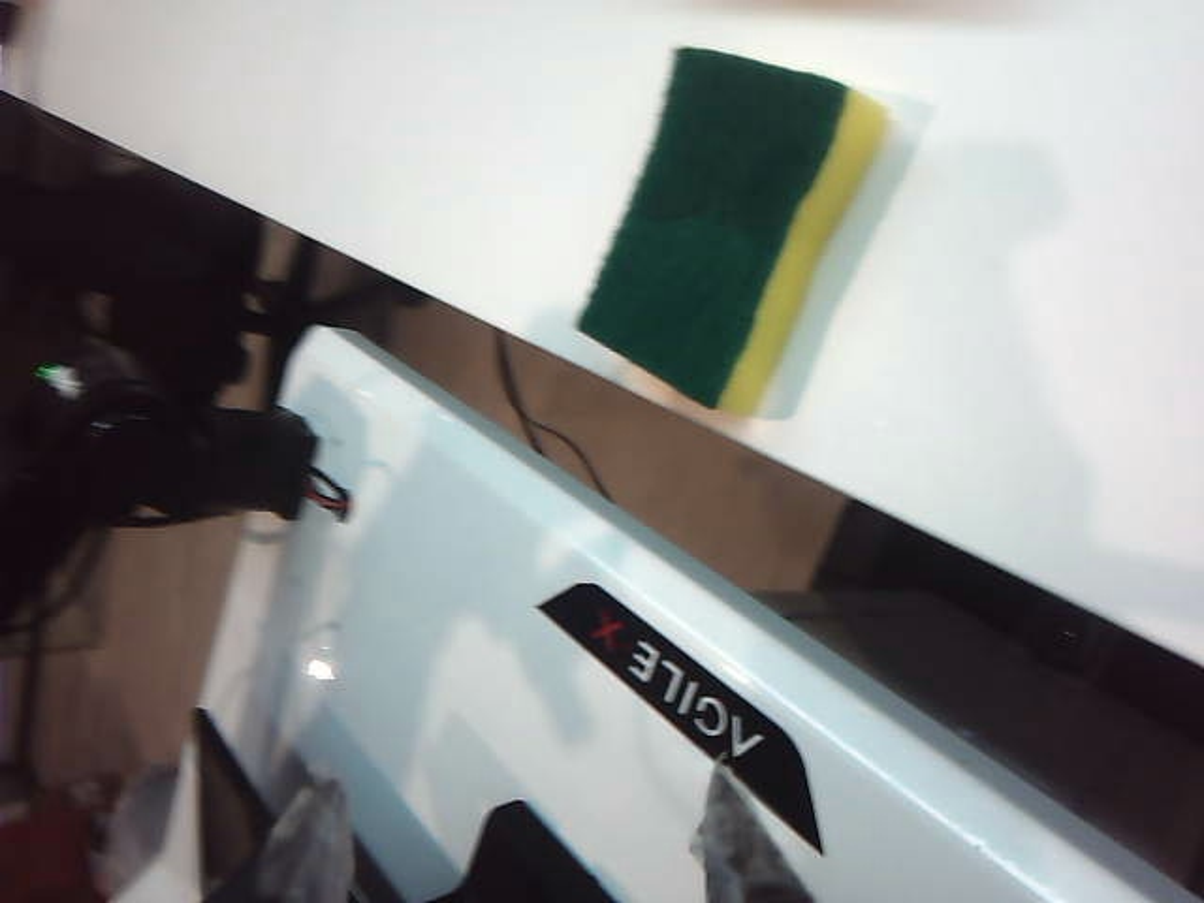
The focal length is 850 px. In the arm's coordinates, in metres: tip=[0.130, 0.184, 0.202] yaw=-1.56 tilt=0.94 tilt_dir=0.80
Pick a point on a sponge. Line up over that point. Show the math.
Sponge: at (744, 226)
Where the gripper would land: (1073, 625)
Offset right in the picture ~ -0.084 m
Offset up in the picture ~ 0.117 m
Picture right, in the arm's axes = (cos(yaw), sin(yaw)) = (cos(-1.56), sin(-1.56)) = (0.011, -1.000)
Picture up, in the arm's axes = (-sin(yaw), cos(yaw)) = (1.000, 0.011)
Move = offset right * picture right + offset up * picture up = -0.084 * (0.011, -1.000) + 0.117 * (1.000, 0.011) = (0.116, 0.085) m
New position = tip + move = (0.130, 0.184) + (0.116, 0.085) = (0.246, 0.269) m
Length of the move = sqrt(0.116**2 + 0.085**2) = 0.144 m
Lined up before the move (within 0.02 m)? 0.144 >= 0.02, so no
